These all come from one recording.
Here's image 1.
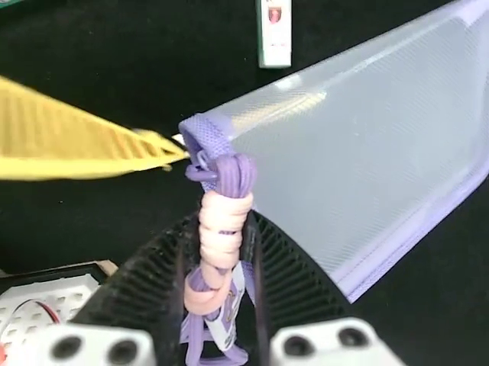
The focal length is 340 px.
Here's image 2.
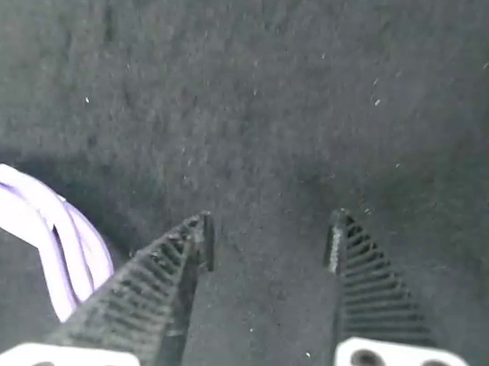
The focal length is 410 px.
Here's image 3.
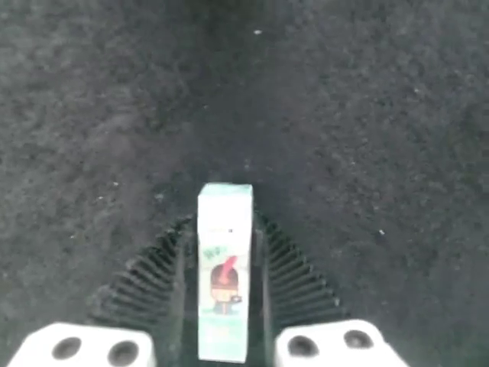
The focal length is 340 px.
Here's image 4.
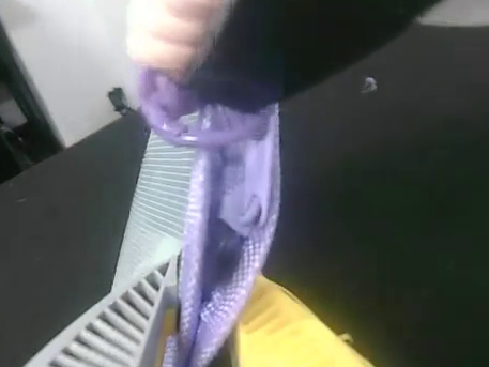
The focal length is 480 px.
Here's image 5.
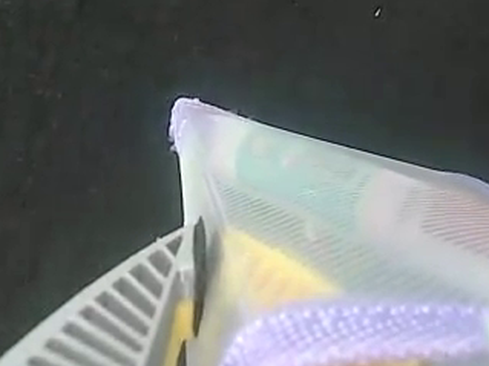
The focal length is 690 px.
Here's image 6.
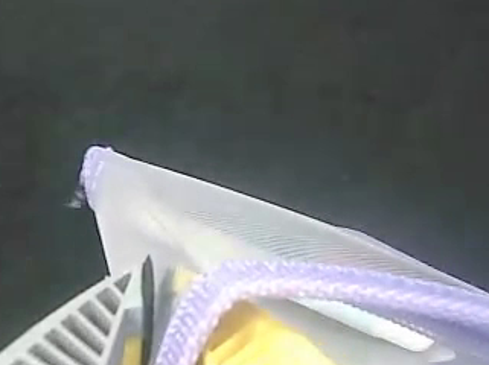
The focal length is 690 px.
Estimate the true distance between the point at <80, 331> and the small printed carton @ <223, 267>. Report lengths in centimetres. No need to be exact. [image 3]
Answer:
5 cm.
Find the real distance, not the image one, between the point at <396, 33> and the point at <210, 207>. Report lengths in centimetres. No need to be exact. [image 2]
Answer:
11 cm.
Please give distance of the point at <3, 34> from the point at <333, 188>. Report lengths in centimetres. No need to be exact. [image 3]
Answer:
14 cm.
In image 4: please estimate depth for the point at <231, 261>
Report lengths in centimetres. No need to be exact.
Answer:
12 cm.
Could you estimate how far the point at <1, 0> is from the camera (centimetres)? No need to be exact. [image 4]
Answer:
161 cm.
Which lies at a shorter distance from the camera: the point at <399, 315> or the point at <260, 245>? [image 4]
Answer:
The point at <260, 245>.
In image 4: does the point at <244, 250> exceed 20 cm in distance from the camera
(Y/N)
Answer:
N.
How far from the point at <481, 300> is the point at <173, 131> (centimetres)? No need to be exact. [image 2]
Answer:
16 cm.
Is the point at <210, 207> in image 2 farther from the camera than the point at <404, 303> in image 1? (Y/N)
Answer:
N.
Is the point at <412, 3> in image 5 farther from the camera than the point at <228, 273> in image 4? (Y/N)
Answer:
Y.
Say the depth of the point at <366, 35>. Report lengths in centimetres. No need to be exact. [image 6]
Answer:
33 cm.
